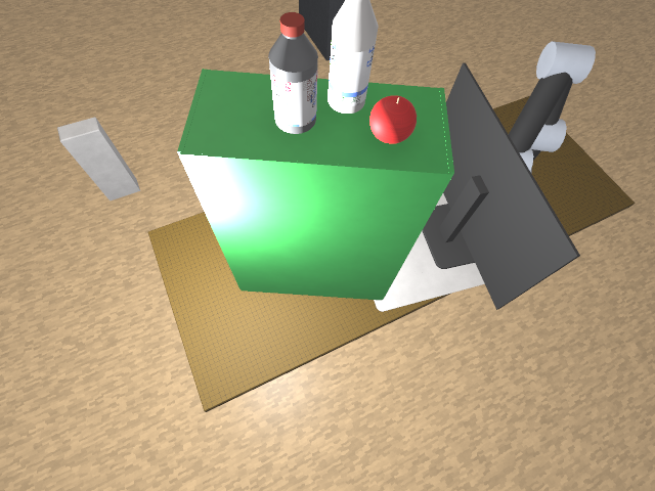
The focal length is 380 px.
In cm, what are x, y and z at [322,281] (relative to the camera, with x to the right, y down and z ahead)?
(-1.2, 9.6, 100.2)

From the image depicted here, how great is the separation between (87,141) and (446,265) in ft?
5.019

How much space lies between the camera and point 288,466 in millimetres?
1445

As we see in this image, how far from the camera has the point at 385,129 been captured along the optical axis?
0.552 meters

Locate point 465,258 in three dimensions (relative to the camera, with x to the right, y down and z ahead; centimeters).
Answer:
(42.8, 4.0, 117.4)

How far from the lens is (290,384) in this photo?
1580mm

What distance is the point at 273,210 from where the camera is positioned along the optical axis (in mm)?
695

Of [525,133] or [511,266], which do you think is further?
[525,133]

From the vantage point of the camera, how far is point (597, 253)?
1937 millimetres

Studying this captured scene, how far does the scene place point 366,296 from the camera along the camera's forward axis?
1.083 meters

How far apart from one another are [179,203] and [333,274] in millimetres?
1296

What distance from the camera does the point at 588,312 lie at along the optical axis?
1789 mm

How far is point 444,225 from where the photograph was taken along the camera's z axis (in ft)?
3.861

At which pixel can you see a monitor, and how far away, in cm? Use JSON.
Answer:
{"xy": [493, 205], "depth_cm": 95.3}

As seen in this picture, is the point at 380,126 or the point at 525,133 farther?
the point at 525,133

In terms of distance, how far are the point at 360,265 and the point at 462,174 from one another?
42.9 centimetres

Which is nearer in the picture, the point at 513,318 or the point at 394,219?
the point at 394,219

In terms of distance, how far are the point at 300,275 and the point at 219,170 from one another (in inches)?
17.14

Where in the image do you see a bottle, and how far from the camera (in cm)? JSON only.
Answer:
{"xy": [294, 77], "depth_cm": 50.2}
